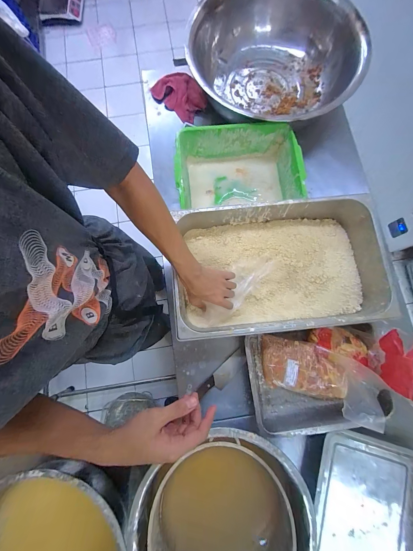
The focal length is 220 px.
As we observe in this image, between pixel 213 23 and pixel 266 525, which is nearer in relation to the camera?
pixel 266 525

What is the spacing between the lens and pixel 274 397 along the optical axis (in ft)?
1.992

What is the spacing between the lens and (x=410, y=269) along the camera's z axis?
158.8 cm

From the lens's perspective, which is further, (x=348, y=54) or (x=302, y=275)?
(x=348, y=54)

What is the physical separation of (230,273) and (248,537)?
2.209 ft

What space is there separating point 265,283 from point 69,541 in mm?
937

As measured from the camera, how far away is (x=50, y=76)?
8.43 inches

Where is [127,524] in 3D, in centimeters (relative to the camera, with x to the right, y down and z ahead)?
(-16.2, 51.1, 46.0)

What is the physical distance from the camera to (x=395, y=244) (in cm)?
155.8

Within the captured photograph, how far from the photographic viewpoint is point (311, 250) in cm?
66.3

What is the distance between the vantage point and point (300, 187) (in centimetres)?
65.3

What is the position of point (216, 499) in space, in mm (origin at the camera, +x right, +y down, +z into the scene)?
(29, 646, 646)

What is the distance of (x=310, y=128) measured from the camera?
79.2 cm

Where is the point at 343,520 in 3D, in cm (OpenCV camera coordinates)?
(36.2, 64.7, 59.2)

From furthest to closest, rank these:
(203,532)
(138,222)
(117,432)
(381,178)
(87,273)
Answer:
(381,178) → (203,532) → (138,222) → (87,273) → (117,432)

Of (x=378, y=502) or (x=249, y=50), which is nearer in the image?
(x=378, y=502)

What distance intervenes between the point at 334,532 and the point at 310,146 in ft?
3.755

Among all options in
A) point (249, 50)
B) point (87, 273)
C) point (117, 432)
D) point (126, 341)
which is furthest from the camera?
point (249, 50)

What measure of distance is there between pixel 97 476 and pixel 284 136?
1.012 metres

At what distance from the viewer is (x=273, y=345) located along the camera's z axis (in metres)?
0.622

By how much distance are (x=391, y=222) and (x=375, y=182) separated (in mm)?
295

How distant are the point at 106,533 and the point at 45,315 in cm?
85.0

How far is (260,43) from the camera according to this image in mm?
855
